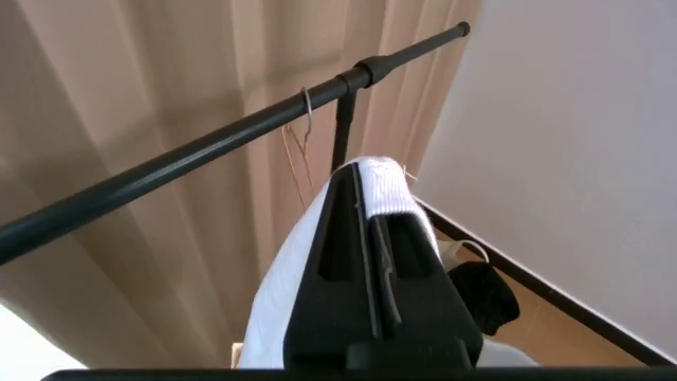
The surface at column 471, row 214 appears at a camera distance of 1657 millimeters.
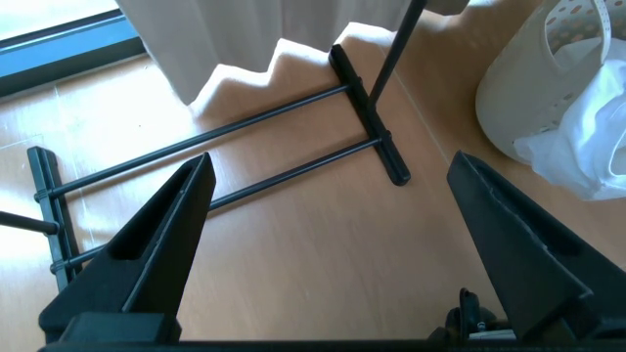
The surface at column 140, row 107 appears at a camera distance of 792 millimeters.
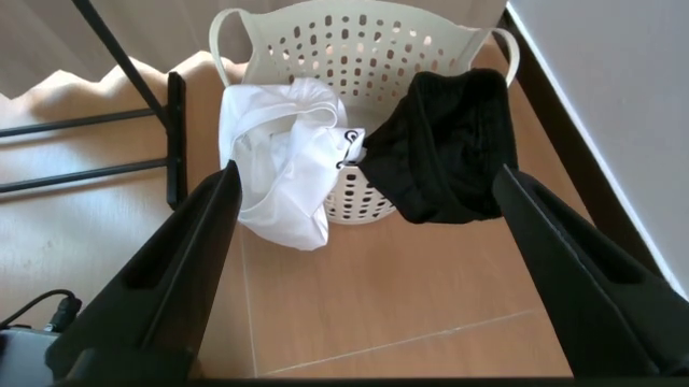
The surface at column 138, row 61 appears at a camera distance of 946 millimeters.
